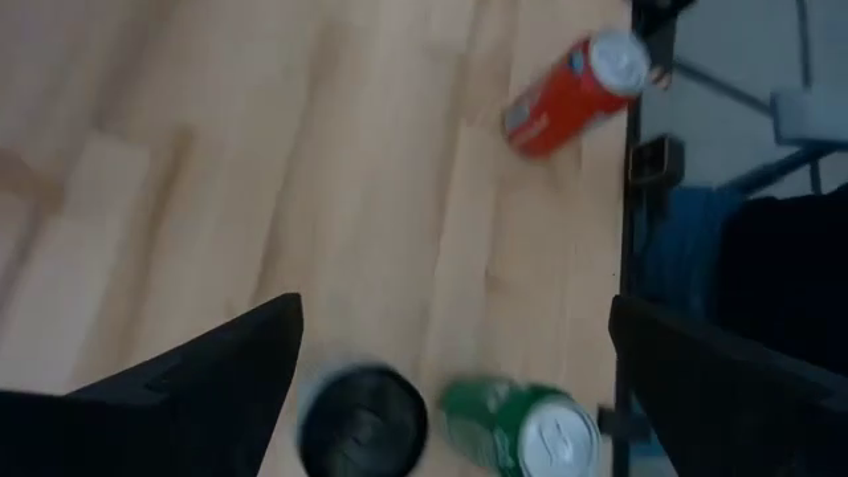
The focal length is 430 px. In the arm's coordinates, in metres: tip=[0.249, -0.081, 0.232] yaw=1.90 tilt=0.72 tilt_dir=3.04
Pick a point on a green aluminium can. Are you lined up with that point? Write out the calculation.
Green aluminium can: at (513, 424)
Spot straight below the gripper: (331, 354)
Error right in the image ≈ 0.088 m
Error up in the image ≈ -0.042 m
Image right, in the arm's axes = (cos(yaw), sin(yaw)) = (cos(1.90), sin(1.90)) = (-0.323, 0.946)
Image up, in the arm's axes = (-sin(yaw), cos(yaw)) = (-0.946, -0.323)
Move = error right · image right + error up · image up = 0.088 · (-0.323, 0.946) + (-0.042) · (-0.946, -0.323) = (0.011, 0.097) m
Goal = tip + move = (0.249, -0.081) + (0.011, 0.097) = (0.260, 0.016) m
Length of the move = √(0.011² + 0.097²) = 0.098 m
Lined up (within 0.02 m)? 0.098 ≥ 0.02, so no
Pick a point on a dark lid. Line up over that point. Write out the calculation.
Dark lid: at (363, 428)
Spot straight below the gripper: (331, 354)
Error right in the image ≈ -0.006 m, after correcting for the viewing angle (in raw pixels, the point is right of the landing spot)
Error up in the image ≈ -0.036 m
Image right, in the arm's axes = (cos(yaw), sin(yaw)) = (cos(1.90), sin(1.90)) = (-0.323, 0.946)
Image up, in the arm's axes = (-sin(yaw), cos(yaw)) = (-0.946, -0.323)
Move = error right · image right + error up · image up = -0.006 · (-0.323, 0.946) + (-0.036) · (-0.946, -0.323) = (0.036, 0.006) m
Goal = tip + move = (0.249, -0.081) + (0.036, 0.006) = (0.285, -0.075) m
Length of the move = √(0.036² + 0.006²) = 0.036 m
Already lined up (within 0.02 m)? 0.036 ≥ 0.02, so no
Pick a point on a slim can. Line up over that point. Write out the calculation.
Slim can: at (596, 80)
Spot straight below the gripper: (331, 354)
Error right in the image ≈ 0.161 m
Error up in the image ≈ 0.191 m
Image right, in the arm's axes = (cos(yaw), sin(yaw)) = (cos(1.90), sin(1.90)) = (-0.323, 0.946)
Image up, in the arm's axes = (-sin(yaw), cos(yaw)) = (-0.946, -0.323)
Move = error right · image right + error up · image up = 0.161 · (-0.323, 0.946) + 0.191 · (-0.946, -0.323) = (-0.233, 0.091) m
Goal = tip + move = (0.249, -0.081) + (-0.233, 0.091) = (0.016, 0.010) m
Length of the move = √((-0.233)² + 0.091²) = 0.250 m
Already lined up (within 0.02 m)? 0.250 ≥ 0.02, so no
